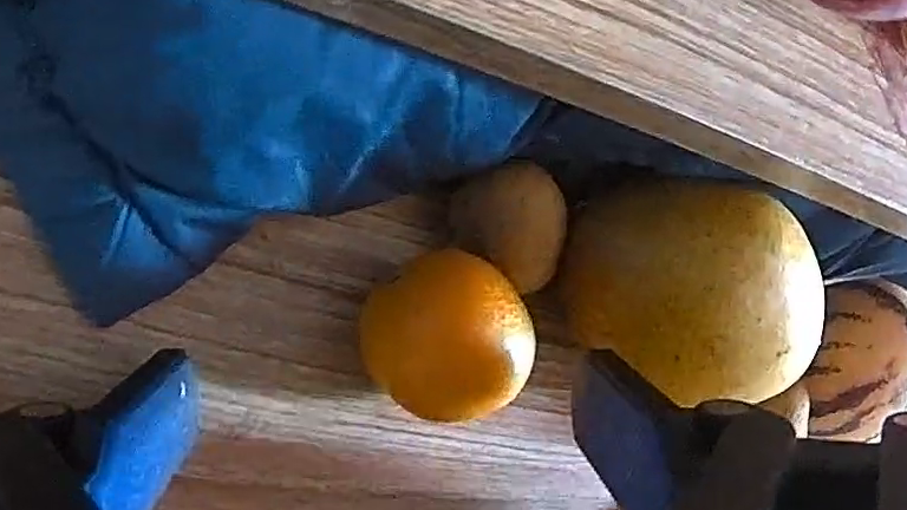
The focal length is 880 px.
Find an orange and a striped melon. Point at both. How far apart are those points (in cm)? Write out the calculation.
Orange: pixel (448, 338), depth ≈ 16.2 cm
Striped melon: pixel (881, 348), depth ≈ 20.2 cm
Offset across the image ≈ 12.1 cm
Depth offset = 20.2 - 16.2 = 4.0 cm
Total distance = √(offset across the image² + depth offset²) = √(12.1² + 4.0²) = 12.7 cm
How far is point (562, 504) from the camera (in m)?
0.19
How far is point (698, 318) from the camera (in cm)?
17.3
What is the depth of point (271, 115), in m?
0.15
